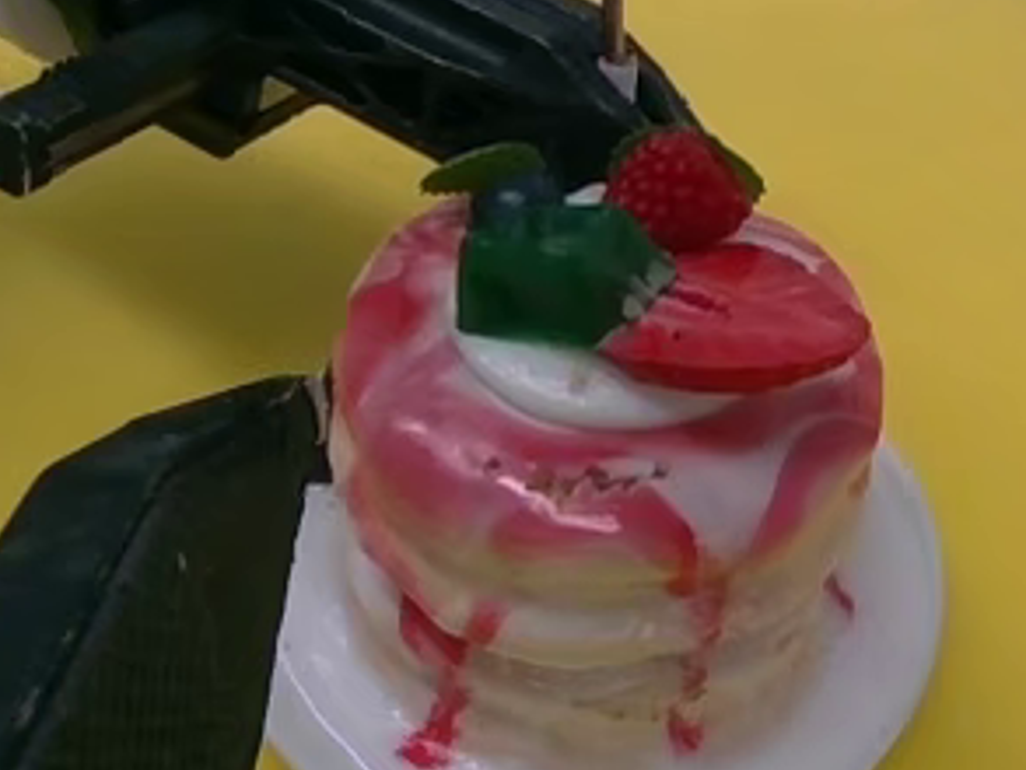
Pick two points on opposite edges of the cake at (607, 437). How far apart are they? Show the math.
True span ≈ 8.3 cm
Opposite edges: (607, 187), (607, 768)
Span in the image = 768 - 187 = 581 px
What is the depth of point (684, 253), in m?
0.193
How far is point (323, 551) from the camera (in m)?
0.220
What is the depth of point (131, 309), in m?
0.280
